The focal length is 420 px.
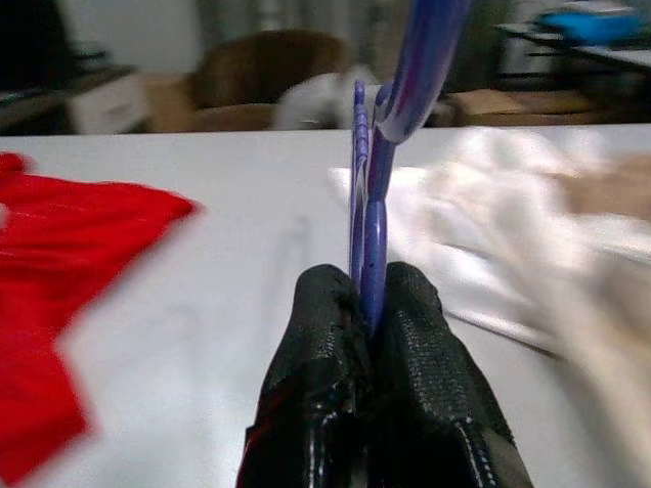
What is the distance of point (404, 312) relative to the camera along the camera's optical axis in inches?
2.91

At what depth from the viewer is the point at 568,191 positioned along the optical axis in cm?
28.8

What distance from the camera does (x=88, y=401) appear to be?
22.7 cm

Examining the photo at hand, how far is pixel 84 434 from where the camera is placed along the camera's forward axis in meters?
0.21

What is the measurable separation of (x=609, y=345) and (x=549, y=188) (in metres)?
0.12

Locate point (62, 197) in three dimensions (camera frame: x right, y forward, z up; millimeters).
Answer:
(-233, 367, 41)

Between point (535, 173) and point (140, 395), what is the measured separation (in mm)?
301

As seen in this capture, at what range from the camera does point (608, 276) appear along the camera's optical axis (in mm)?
214

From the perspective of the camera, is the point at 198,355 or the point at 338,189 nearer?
the point at 198,355

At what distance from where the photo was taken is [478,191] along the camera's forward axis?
337 mm

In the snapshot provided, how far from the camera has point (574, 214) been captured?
0.28 m

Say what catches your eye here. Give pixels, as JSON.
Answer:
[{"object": "purple hanger", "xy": [375, 219]}]

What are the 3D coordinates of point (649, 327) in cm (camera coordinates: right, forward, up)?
(15.3, 19.6, -4.0)

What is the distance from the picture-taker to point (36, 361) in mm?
221

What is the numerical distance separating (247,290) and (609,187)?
259 millimetres

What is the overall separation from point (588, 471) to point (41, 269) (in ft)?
1.08

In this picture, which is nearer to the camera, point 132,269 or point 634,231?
point 634,231

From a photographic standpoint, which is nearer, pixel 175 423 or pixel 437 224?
pixel 175 423
